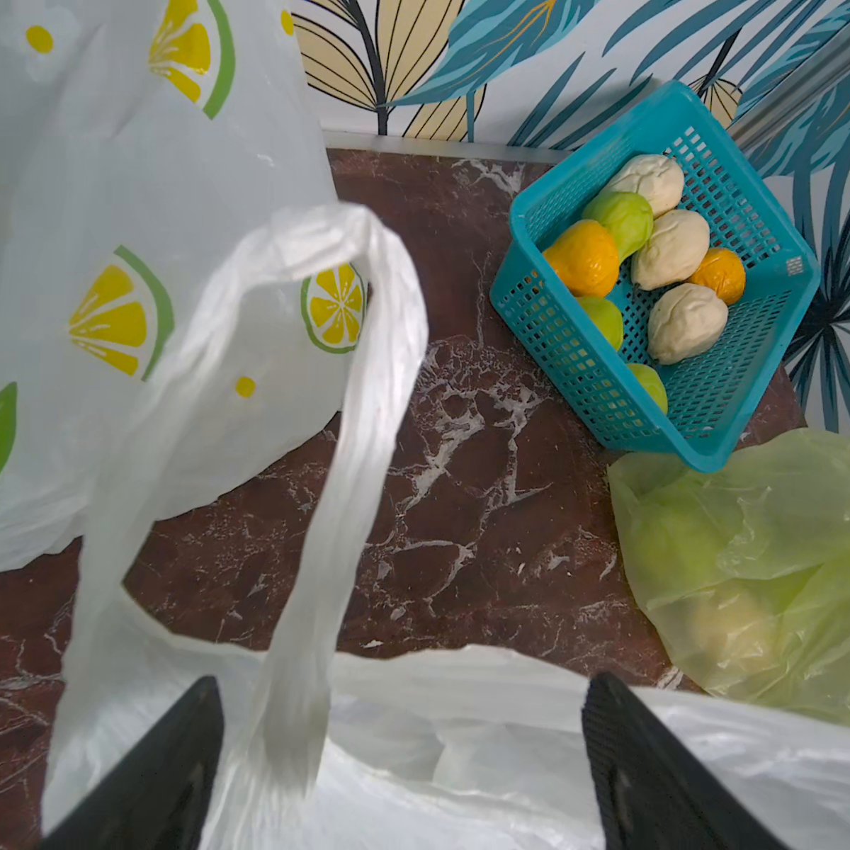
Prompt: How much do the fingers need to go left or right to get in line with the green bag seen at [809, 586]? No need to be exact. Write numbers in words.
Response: Right: thirty-two centimetres.

